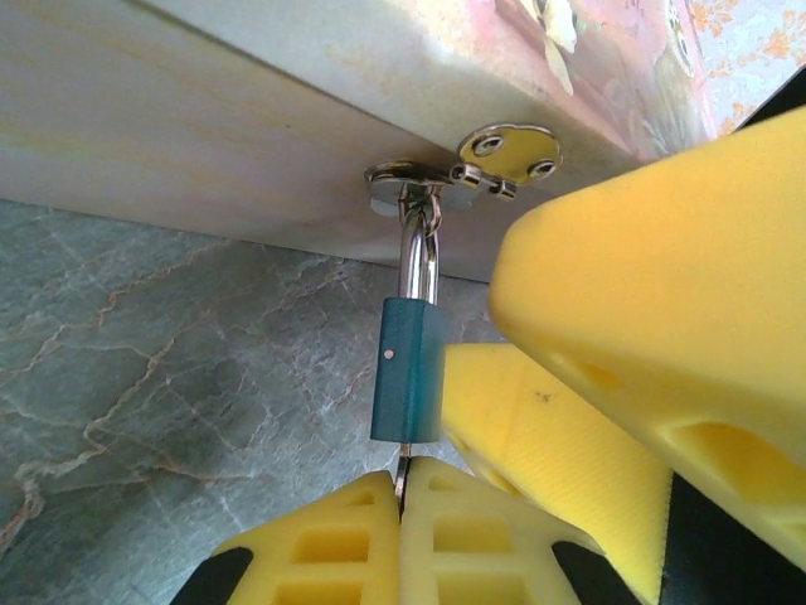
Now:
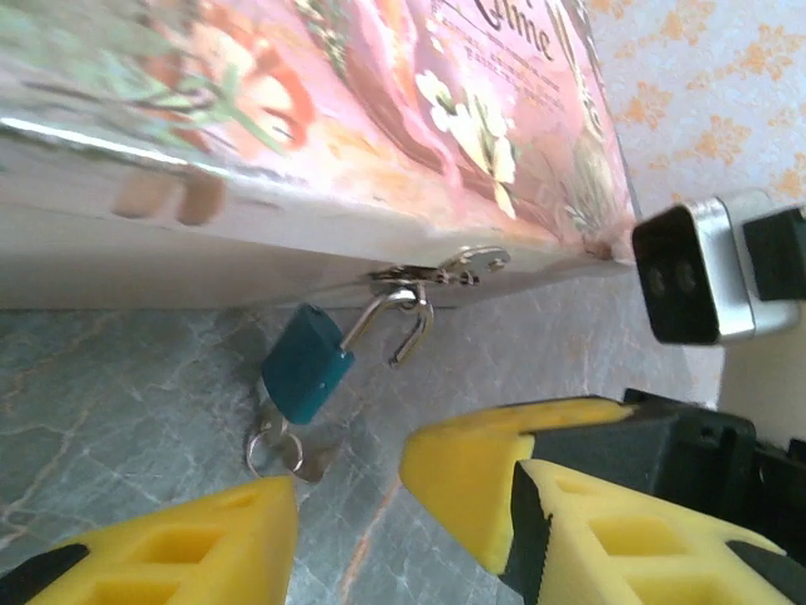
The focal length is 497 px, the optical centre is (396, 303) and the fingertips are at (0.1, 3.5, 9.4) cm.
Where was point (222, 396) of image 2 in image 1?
[302, 351]
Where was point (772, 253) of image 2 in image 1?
out of view
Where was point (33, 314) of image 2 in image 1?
[135, 233]
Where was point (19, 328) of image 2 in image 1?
[119, 245]
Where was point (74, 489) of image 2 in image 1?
[153, 418]
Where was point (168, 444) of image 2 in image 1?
[246, 389]
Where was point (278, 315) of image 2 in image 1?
[364, 278]
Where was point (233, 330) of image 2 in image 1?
[319, 286]
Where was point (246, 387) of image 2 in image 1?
[326, 346]
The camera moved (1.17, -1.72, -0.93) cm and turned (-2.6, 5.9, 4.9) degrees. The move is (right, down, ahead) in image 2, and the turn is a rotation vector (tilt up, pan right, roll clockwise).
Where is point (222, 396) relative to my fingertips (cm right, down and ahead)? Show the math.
In image 1: (302, 351)
Lens distortion: small
Corrected for the turn = (302, 351) rotated by (2.6, -5.9, -4.9) degrees = (252, 339)
Disparity in y = 339 - 396 = -57 px
Pixels from centre = 339 - 303 = 36 px
Depth = (focal length * move down - pixels from centre * move ahead) / disparity = (497 * (-1.72) - 36 * (-0.93)) / (-57) = (-854.84 - (-33.48)) / (-57) = -821.36 / (-57) = 14.4 cm
Right of the camera = (x - centre x) * depth / focal length = (222 - 396) * 14.4 / 497 = -5.0 cm
Down from the camera = (y - centre y) * depth / focal length = (396 - 303) * 14.4 / 497 = 2.7 cm
Offset = (right, down, depth) - fingertips = (-5.0, 2.7, 14.4) - (0.1, 3.5, 9.4) = (-5.1, -0.8, 5.0) cm
Would closing now pinch that exact spot? no
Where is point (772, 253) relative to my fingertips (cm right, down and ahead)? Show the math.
In image 1: out of view, so can't triangulate
Depth: about 12.7 cm
Right of the camera = (x - centre x) * depth / focal length = (772 - 396) * 12.7 / 497 = 9.6 cm
Down from the camera = (y - centre y) * depth / focal length = (253 - 303) * 12.7 / 497 = -1.3 cm
Offset = (right, down, depth) - fingertips = (9.6, -1.3, 12.7) - (0.1, 3.5, 9.4) = (9.5, -4.8, 3.3) cm
Would closing now pinch that exact spot? no
